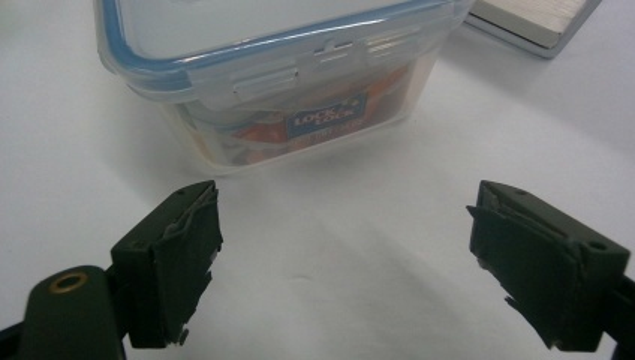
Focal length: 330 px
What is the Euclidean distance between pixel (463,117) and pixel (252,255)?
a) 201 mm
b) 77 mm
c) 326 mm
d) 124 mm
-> d
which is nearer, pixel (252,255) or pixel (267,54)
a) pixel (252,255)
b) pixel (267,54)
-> b
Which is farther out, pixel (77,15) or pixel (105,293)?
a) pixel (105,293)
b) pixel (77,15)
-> b
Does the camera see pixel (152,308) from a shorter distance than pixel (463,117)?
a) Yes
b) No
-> a
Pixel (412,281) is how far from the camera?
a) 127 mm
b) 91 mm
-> a
